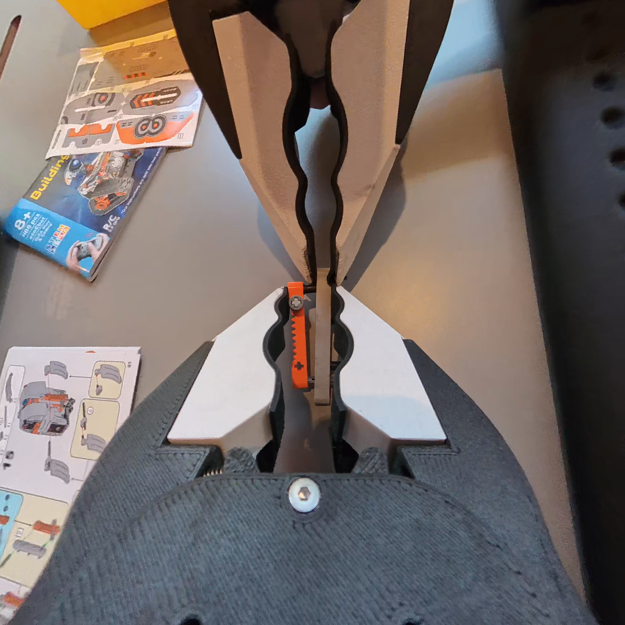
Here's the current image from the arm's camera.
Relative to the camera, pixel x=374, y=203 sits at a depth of 0.113 m.
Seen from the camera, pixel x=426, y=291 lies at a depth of 0.144 m.
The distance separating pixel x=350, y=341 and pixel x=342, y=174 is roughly 0.067 m.
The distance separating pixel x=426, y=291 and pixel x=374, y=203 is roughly 0.059 m.
